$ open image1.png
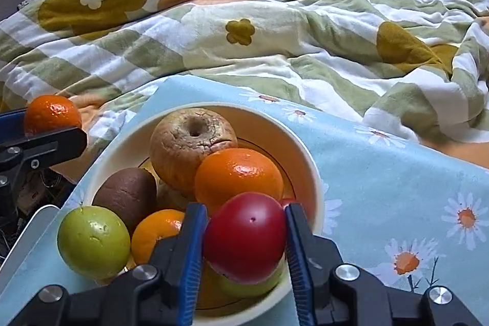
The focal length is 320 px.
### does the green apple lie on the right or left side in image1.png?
Left.

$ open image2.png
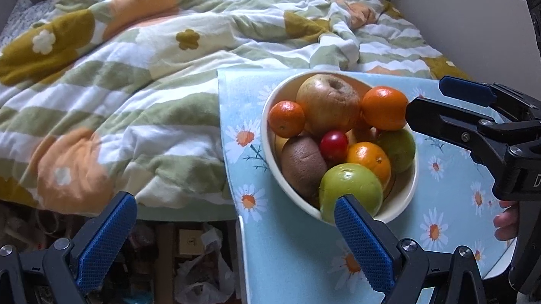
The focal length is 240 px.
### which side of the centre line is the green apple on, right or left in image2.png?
Right.

